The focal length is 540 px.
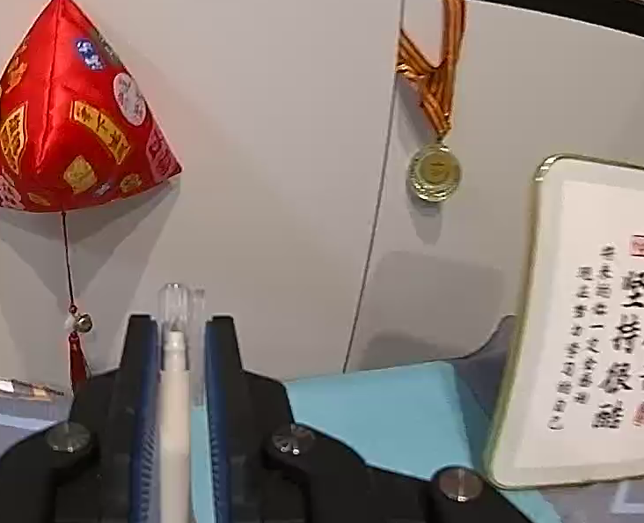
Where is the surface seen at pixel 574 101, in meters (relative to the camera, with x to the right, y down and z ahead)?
(0.351, -0.196, 0.649)

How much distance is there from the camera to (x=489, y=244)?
72.0 cm

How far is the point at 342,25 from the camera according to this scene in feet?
1.68

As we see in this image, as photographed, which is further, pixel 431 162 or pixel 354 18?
pixel 431 162

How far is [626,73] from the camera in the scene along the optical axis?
0.66 metres

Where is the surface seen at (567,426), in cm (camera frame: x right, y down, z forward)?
(19.4, 12.7, 37.2)

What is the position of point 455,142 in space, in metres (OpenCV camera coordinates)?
(0.163, -0.136, 0.621)

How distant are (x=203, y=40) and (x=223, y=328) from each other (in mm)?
433

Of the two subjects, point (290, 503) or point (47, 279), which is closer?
point (290, 503)

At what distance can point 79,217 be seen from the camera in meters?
0.53

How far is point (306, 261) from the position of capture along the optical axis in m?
0.64

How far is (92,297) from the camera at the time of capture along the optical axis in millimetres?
587

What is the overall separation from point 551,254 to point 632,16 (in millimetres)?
530

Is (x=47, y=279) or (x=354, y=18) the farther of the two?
(x=47, y=279)

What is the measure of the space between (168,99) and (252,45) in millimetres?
100

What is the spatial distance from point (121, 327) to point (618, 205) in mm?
545

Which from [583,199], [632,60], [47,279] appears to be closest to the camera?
[583,199]

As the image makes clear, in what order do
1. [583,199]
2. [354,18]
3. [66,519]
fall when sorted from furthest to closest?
[354,18], [583,199], [66,519]

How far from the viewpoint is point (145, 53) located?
465 millimetres

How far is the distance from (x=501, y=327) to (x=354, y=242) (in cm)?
20.5

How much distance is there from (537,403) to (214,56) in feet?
1.37

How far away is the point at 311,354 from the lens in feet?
2.38

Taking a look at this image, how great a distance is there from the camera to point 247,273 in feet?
2.06
